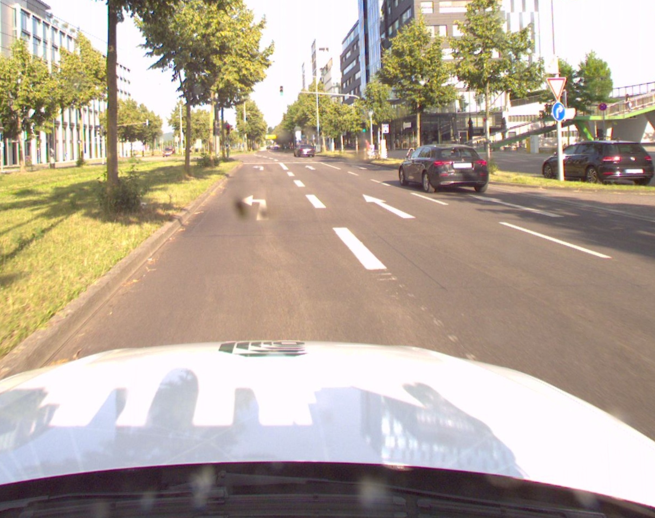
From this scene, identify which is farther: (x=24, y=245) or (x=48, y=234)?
(x=48, y=234)

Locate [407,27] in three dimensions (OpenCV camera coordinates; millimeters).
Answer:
(4425, -12627, 28225)

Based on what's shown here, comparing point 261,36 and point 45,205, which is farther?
point 261,36

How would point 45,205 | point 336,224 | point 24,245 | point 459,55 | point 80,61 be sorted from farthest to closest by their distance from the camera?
point 80,61
point 459,55
point 45,205
point 336,224
point 24,245

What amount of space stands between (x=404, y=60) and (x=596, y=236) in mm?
21835

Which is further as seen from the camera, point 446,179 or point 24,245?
point 446,179

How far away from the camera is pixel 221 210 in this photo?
1180 cm

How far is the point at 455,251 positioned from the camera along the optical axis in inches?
301

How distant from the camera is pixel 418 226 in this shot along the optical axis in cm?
975

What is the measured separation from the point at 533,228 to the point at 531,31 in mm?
13643

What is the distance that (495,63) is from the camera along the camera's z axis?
1985 cm

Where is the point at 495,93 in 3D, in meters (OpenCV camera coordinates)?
(6.58, -6.51, 21.19)

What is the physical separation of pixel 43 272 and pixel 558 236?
297 inches

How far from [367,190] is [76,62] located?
28.5m

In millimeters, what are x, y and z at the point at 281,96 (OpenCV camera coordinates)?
(-3853, -13262, 42202)

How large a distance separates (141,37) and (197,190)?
8080mm

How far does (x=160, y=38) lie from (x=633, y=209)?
15.1 metres

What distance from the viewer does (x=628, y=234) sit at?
928 cm

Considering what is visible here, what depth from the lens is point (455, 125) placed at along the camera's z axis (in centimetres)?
6978

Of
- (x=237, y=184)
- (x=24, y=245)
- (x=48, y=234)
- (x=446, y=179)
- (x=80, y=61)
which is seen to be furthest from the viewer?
(x=80, y=61)

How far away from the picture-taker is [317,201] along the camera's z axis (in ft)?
45.3

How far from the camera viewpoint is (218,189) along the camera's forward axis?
16994 mm

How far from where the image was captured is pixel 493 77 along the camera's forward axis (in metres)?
21.7
